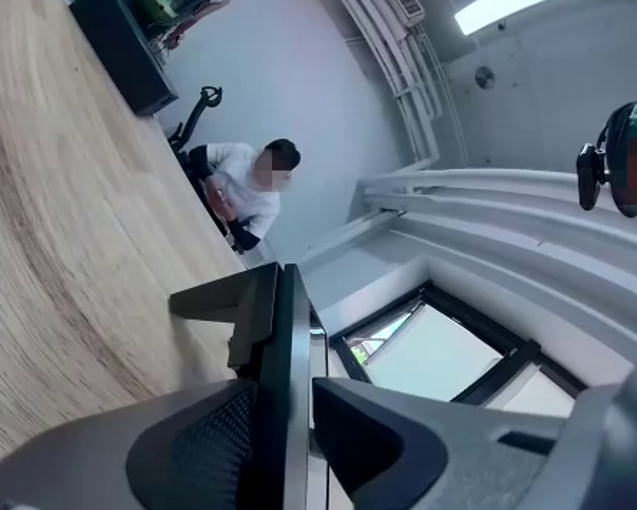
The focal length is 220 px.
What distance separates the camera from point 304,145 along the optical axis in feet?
7.10

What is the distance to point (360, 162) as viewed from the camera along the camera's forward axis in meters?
2.38

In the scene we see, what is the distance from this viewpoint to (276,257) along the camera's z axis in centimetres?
233.0

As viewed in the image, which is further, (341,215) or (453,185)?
(341,215)

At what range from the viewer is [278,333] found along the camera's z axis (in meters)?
0.10

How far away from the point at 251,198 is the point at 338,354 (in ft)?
3.88

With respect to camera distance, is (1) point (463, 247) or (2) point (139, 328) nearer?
(2) point (139, 328)

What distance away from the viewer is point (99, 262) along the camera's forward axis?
89 millimetres

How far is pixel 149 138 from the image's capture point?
26.7 cm

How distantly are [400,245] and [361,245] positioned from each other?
436 millimetres

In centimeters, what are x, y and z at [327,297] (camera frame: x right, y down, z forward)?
(6.8, 31.8, 161.4)

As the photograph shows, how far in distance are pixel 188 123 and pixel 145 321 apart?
1.84 m

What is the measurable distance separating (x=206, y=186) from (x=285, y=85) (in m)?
1.73

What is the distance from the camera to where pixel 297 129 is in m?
2.10

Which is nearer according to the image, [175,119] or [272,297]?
[272,297]

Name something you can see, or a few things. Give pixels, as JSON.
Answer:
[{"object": "dark handset", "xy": [282, 387]}]

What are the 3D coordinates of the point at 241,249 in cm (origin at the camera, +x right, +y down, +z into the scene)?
(-44.2, -3.3, 118.7)

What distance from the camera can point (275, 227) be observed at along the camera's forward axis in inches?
90.23
